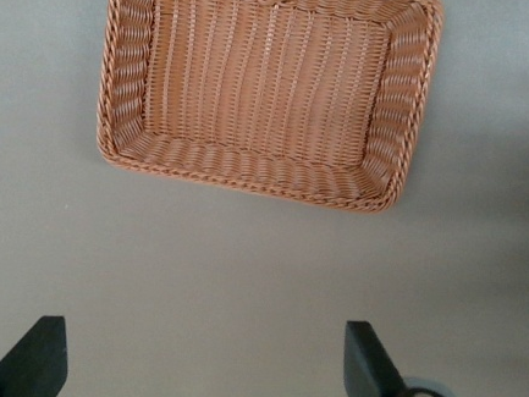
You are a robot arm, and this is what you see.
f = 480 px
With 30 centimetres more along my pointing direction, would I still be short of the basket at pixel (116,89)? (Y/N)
Y
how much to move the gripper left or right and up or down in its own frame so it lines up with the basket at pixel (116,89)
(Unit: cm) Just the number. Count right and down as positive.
-12.3, -11.6
